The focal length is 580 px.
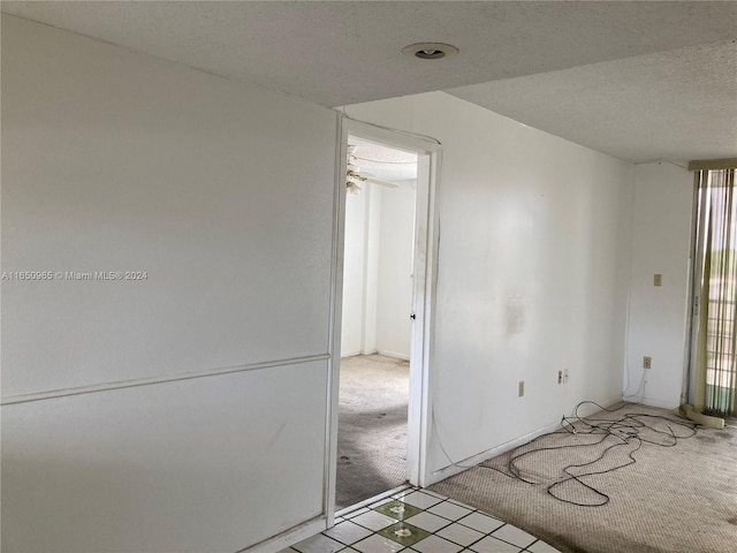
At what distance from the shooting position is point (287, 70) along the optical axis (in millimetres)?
2170

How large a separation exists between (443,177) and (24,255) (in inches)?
90.6

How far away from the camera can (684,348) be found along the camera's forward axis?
17.7 ft

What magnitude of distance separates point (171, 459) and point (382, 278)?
5992 millimetres

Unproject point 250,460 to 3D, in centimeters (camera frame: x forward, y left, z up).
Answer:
(249, 51, -79)

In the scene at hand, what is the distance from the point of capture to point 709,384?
205 inches

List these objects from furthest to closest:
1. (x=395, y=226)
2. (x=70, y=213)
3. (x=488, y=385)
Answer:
(x=395, y=226)
(x=488, y=385)
(x=70, y=213)

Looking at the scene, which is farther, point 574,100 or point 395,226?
point 395,226

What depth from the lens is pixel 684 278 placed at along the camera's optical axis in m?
5.37

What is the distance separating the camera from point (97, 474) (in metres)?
1.99

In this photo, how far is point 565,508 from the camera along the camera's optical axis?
124 inches

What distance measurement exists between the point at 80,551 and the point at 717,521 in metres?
3.09

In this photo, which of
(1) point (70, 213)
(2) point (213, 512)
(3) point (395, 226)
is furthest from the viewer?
(3) point (395, 226)

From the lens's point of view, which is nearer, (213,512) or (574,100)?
(213,512)

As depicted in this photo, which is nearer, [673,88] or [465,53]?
[465,53]

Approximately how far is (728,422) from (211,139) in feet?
16.5

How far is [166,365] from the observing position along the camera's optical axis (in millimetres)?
2172

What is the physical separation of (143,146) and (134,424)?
3.27 ft

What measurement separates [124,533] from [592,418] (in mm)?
4077

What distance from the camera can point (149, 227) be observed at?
2090mm

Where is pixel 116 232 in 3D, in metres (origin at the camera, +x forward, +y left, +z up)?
(2.00, 0.87, 0.15)

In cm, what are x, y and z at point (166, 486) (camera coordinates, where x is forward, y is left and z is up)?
(220, 77, -80)

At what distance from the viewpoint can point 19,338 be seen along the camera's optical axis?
5.87ft
